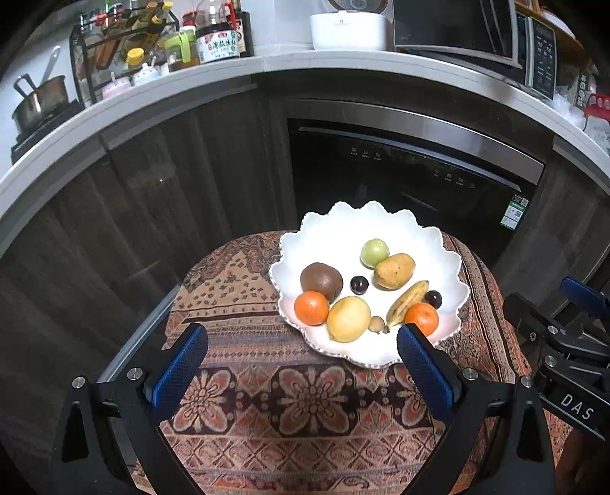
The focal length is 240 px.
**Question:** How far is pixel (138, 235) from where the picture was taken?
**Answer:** It's roughly 333 mm from the lens.

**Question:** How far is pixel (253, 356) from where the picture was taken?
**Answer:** It's roughly 300 mm from the lens.

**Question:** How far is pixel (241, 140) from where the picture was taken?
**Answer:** It's roughly 467 mm from the lens.

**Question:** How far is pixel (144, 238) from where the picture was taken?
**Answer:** It's roughly 347 mm from the lens.

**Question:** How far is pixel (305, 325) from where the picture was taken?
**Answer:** It's roughly 292 mm from the lens.

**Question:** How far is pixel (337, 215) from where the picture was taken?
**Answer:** It's roughly 400 mm from the lens.

